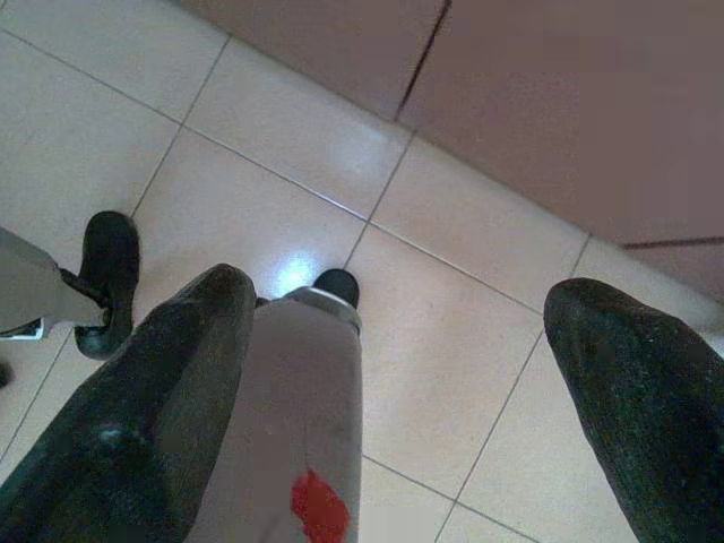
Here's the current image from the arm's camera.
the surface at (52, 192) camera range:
61.7 cm
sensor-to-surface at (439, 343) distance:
64.6 cm
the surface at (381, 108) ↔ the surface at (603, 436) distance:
55.0 cm
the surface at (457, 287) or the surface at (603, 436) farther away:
the surface at (457, 287)
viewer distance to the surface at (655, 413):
6.5 cm
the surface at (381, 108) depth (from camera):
57.8 cm
